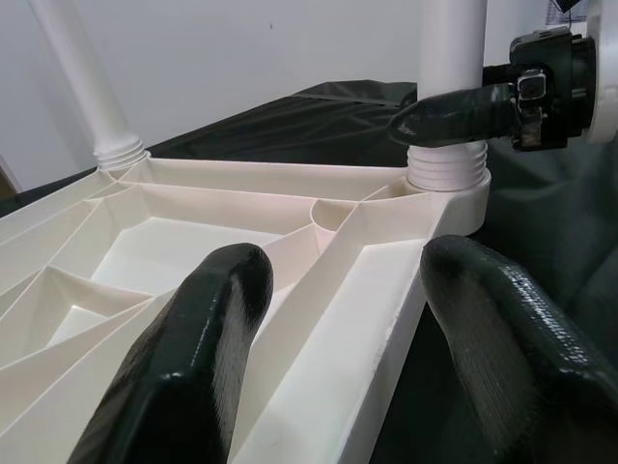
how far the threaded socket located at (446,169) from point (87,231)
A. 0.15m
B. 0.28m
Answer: B
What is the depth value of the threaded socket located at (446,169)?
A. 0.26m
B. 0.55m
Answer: A
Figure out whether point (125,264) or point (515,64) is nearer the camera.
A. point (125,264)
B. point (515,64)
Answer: B
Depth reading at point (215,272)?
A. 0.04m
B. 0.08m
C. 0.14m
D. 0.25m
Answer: B
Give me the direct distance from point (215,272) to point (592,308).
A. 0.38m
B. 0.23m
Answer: B
